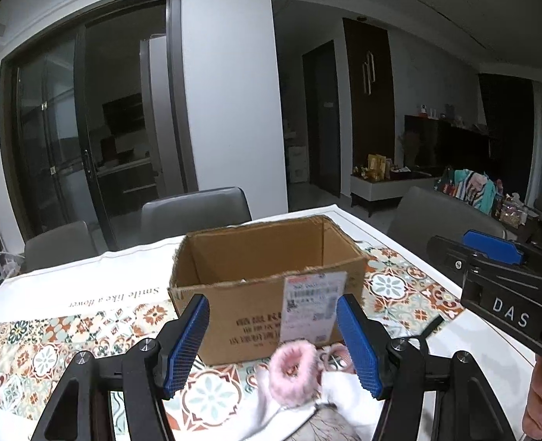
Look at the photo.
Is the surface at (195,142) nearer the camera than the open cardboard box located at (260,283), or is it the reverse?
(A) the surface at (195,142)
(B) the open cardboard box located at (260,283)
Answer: (B) the open cardboard box located at (260,283)
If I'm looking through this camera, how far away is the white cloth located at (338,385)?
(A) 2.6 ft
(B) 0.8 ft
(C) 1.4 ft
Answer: (B) 0.8 ft
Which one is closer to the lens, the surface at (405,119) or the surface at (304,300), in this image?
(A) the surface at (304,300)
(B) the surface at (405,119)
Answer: (A) the surface at (304,300)
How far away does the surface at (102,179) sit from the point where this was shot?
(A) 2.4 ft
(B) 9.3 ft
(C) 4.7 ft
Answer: (B) 9.3 ft
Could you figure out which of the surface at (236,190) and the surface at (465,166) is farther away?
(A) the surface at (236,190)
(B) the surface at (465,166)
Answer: (B) the surface at (465,166)
